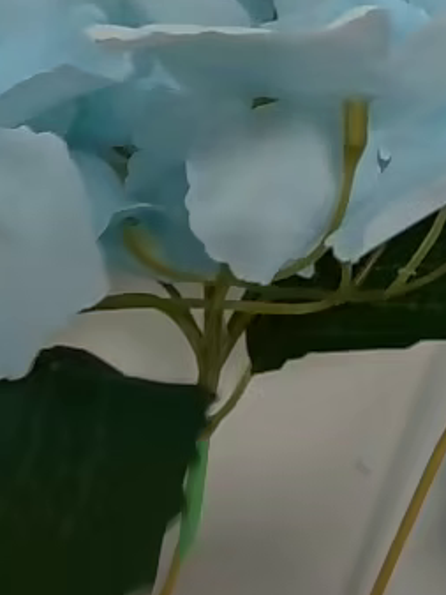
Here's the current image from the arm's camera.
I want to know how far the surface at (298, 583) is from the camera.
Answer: It's 0.230 metres away.
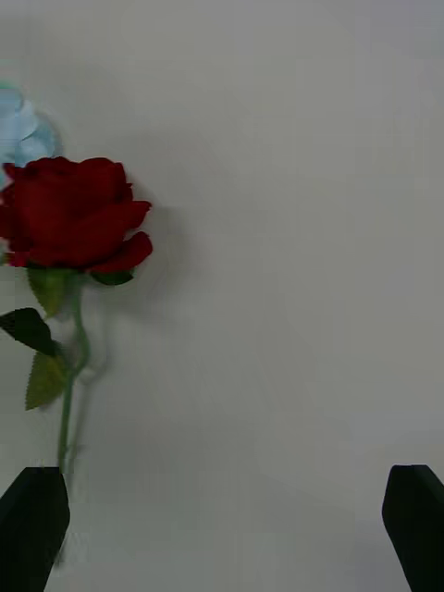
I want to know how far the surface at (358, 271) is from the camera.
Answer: It's 0.210 metres away.
